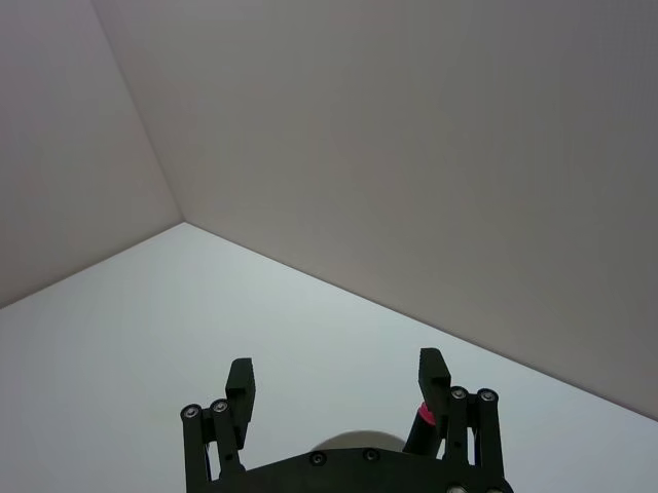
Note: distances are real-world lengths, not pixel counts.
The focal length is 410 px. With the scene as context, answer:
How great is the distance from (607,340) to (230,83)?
0.49m

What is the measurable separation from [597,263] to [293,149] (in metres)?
0.34

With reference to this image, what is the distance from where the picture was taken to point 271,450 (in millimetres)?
371

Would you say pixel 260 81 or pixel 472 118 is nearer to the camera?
pixel 472 118

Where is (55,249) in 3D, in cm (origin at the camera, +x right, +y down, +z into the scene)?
(-50.3, 0.4, 74.4)

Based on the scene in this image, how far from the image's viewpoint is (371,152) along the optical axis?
40.4 cm

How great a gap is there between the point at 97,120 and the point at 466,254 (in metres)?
0.69

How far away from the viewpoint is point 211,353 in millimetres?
501

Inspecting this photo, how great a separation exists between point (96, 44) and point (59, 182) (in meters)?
0.25

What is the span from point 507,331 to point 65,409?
1.661 feet

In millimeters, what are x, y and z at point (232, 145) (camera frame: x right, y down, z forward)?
(-137, -149, 591)

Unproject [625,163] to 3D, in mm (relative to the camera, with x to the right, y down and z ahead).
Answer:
(188, -52, 251)

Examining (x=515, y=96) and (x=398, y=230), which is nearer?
(x=515, y=96)

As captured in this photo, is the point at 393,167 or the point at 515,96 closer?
the point at 515,96

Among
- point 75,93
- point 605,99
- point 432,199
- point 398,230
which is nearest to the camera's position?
point 605,99

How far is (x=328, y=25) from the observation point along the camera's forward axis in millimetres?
365

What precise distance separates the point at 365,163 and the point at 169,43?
0.37 metres

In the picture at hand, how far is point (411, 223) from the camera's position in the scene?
1.358 feet

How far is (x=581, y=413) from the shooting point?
337mm

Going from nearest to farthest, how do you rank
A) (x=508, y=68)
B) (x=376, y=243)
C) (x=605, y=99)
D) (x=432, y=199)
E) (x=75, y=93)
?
(x=605, y=99) → (x=508, y=68) → (x=432, y=199) → (x=376, y=243) → (x=75, y=93)

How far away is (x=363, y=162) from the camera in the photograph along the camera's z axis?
1.378 ft

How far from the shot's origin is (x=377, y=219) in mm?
447

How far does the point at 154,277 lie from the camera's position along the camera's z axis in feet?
2.27
